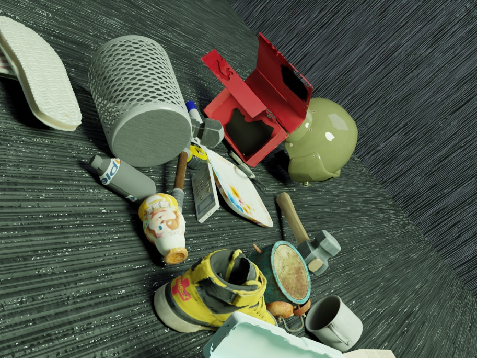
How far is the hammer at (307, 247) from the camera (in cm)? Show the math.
Edges: (276, 198), (334, 256)
Actual span across the view ≈ 18.8 cm
Span in pixels = √((334 − 276)² + (256 − 198)²) = 82 px
Focal length ≈ 480 px
Depth = focal length × actual span ÷ span in pixels = 480 × 18.8 ÷ 82 = 110.0 cm
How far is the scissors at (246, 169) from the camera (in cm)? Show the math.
Edges: (228, 152), (265, 189)
Actual span across the view ≈ 13.3 cm
Span in pixels = √((265 − 228)² + (189 − 152)²) = 52 px
Depth = focal length × actual span ÷ span in pixels = 480 × 13.3 ÷ 52 = 122.8 cm
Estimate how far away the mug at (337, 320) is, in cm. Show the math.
Edges: (313, 305), (357, 342)
Actual span across the view ≈ 10.5 cm
Span in pixels = √((357 − 313)² + (342 − 305)²) = 57 px
Depth = focal length × actual span ÷ span in pixels = 480 × 10.5 ÷ 57 = 88.4 cm
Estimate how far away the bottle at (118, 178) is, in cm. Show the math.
Edges: (90, 159), (150, 195)
Actual span across the view ≈ 10.9 cm
Span in pixels = √((150 − 90)² + (195 − 159)²) = 70 px
Depth = focal length × actual span ÷ span in pixels = 480 × 10.9 ÷ 70 = 74.7 cm
